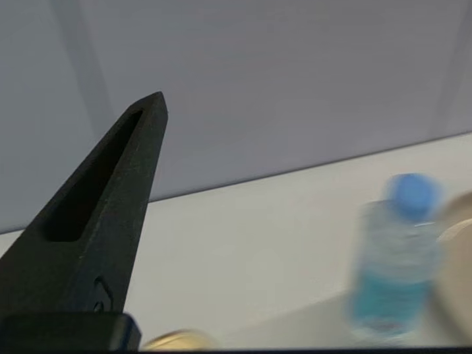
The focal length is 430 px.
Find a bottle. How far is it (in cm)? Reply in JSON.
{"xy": [401, 248], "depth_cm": 29.2}
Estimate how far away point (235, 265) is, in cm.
44.0
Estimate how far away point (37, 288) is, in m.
0.064
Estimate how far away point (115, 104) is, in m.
0.409
